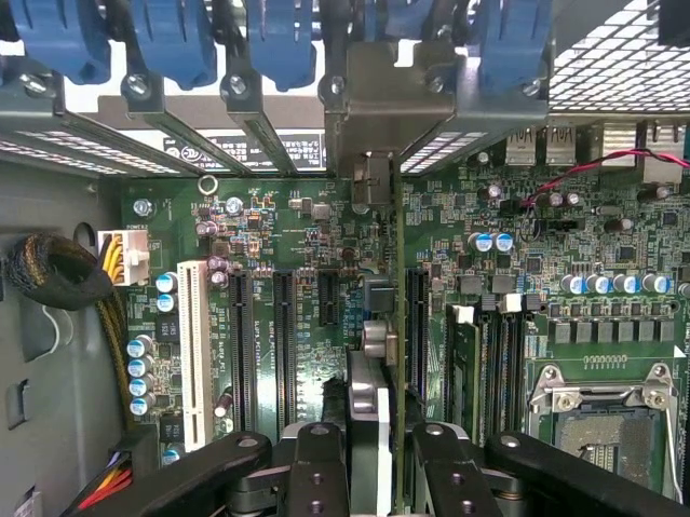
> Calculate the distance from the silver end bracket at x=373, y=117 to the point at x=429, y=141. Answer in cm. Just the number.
2.9
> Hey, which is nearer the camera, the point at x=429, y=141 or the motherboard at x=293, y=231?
point at x=429, y=141
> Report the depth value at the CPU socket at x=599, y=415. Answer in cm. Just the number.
20.7
